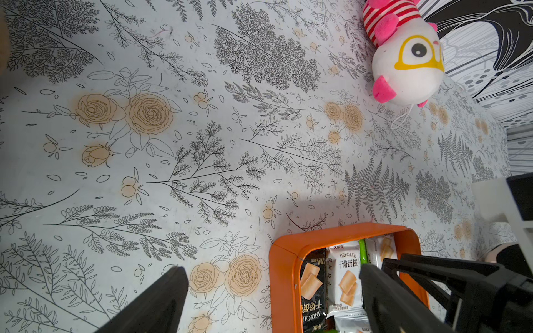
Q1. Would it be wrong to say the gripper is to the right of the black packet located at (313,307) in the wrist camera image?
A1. yes

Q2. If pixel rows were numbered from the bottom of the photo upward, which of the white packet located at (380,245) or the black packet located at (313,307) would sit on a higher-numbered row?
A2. the white packet

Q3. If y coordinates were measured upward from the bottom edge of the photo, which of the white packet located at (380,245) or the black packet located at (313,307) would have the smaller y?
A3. the black packet

